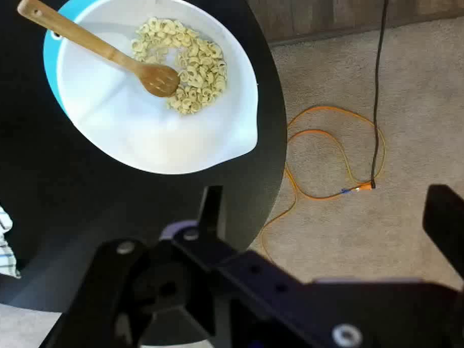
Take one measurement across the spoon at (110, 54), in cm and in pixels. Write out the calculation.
Physical span: about 27.8 cm
Edges: (17, 6), (176, 88)
Span in pixels = sqrt((176 - 17)^2 + (88 - 6)^2) = 179 px
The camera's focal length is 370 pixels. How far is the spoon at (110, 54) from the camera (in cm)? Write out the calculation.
Distance from the camera = focal length * physical span / span in pixels = 370 * 27.8 / 179 = 57.5 cm
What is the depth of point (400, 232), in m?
1.937
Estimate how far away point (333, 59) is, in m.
1.456
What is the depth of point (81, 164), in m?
0.799
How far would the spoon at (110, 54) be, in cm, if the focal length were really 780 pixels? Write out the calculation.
Distance from the camera = focal length * physical span / span in pixels = 780 * 27.8 / 179 = 121.1 cm
